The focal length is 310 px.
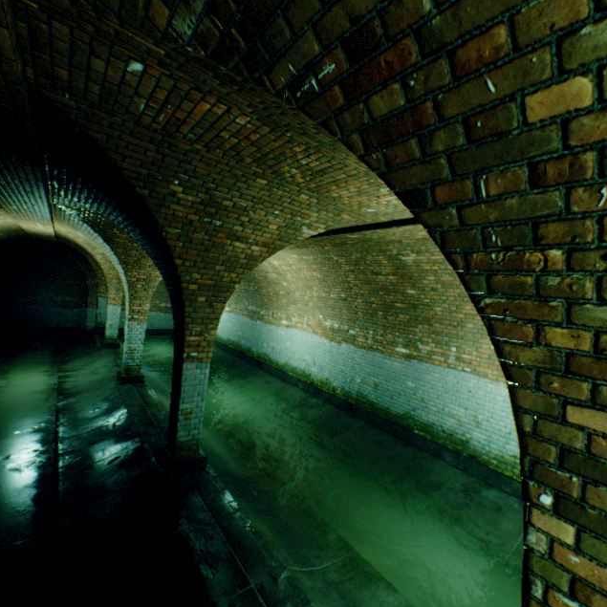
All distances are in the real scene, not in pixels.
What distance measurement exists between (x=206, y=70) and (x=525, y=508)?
2.60 metres

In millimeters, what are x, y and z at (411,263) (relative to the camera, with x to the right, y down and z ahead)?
(2228, -828, 6322)

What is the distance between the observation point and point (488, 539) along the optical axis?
4710 millimetres

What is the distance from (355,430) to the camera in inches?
306

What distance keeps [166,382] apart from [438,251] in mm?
9178

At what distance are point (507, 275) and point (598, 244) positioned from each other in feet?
0.87

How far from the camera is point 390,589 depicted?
12.2 ft

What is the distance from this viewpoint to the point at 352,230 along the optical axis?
210 inches

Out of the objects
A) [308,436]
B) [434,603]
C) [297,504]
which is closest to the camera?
[434,603]

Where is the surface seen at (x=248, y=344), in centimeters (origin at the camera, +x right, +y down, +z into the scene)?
(-245, 181, 1347)

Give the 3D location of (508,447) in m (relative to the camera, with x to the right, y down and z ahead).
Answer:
(3.74, 2.64, 5.60)

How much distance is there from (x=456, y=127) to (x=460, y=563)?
5733 mm

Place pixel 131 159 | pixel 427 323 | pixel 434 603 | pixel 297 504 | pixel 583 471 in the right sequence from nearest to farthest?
pixel 583 471
pixel 131 159
pixel 434 603
pixel 297 504
pixel 427 323

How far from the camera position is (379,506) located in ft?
17.8

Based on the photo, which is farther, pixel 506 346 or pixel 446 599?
pixel 446 599

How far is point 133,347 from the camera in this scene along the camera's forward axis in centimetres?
886

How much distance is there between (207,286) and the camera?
15.5 feet

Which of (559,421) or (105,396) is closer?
(559,421)

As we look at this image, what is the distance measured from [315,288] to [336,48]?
27.9 feet

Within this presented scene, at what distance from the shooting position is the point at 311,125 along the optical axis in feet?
6.88

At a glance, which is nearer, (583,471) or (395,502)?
(583,471)

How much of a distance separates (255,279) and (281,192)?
8702 mm

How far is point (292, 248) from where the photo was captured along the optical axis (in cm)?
778
